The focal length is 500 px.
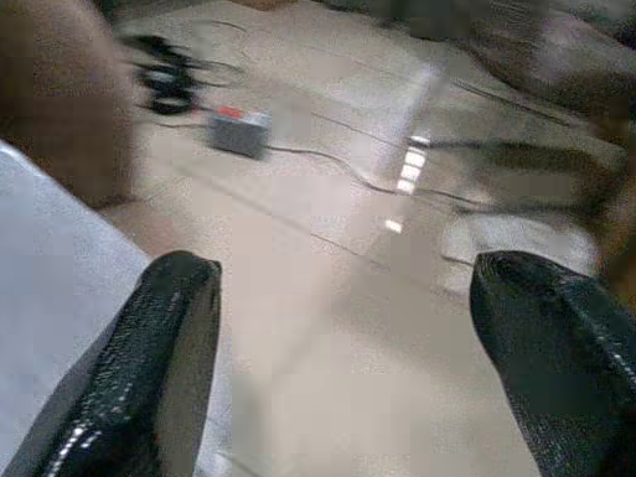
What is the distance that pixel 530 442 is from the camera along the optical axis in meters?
0.082

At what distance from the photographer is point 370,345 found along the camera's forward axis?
0.946m

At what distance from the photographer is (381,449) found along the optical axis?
815 millimetres

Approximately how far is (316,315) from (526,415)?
2.986 ft

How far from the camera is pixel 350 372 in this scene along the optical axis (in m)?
0.901

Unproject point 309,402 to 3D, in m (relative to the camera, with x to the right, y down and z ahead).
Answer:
(-0.015, 0.276, 0.855)

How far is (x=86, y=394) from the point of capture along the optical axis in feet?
0.192

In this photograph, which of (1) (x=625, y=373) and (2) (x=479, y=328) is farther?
(2) (x=479, y=328)

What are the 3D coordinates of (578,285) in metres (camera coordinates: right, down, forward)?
(0.039, 0.007, 0.076)

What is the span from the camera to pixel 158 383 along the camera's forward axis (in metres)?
0.062

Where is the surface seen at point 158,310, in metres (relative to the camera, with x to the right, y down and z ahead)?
(-0.023, 0.010, 0.071)

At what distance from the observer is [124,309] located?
0.234 feet

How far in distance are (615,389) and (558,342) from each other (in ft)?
0.035

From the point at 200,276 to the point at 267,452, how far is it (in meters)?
0.782

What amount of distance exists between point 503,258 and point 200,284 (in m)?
0.055

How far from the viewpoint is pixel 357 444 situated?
0.817 metres

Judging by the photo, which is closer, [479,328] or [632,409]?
[632,409]

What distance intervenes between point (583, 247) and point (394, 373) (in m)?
0.496

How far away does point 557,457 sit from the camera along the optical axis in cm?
7.4
